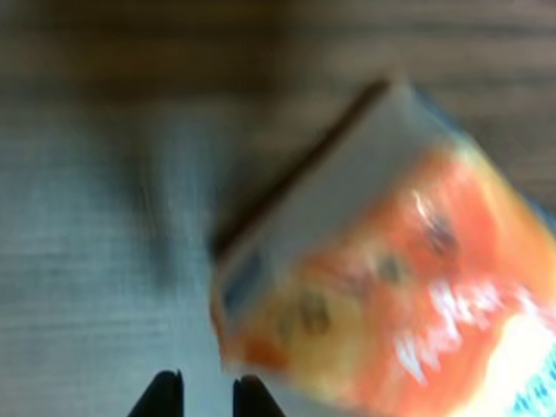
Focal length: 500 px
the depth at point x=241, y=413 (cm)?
That's 7.6cm.

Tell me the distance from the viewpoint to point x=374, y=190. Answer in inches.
3.5in or so.

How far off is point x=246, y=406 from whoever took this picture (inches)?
3.0in or so.

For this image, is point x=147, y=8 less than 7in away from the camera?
Yep.

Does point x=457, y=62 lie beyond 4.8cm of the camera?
Yep.

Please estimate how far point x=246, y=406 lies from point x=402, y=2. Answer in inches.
Roughly 2.6in in a straight line.

